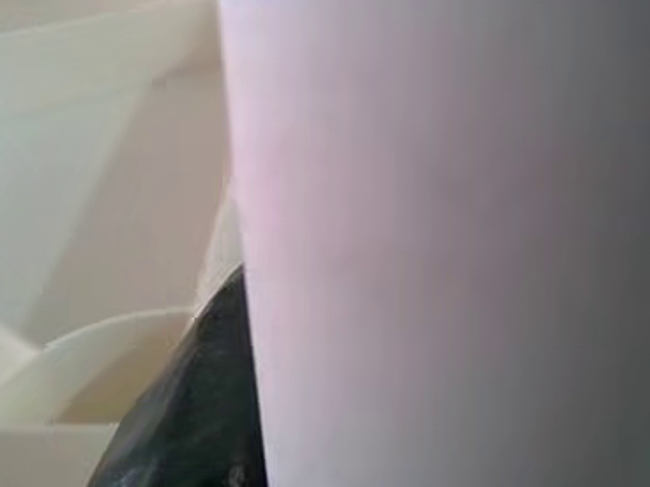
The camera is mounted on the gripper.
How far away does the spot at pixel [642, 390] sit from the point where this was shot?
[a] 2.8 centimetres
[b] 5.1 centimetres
[b]
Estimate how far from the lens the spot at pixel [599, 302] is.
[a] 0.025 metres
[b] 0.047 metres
[b]
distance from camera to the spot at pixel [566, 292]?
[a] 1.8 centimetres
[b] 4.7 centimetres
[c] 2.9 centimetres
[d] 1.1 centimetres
[b]
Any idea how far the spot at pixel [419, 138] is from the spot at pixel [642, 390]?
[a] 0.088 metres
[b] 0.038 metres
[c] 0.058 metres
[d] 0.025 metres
[d]
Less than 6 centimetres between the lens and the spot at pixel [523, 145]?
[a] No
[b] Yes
[b]
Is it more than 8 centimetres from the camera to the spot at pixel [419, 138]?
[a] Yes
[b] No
[b]
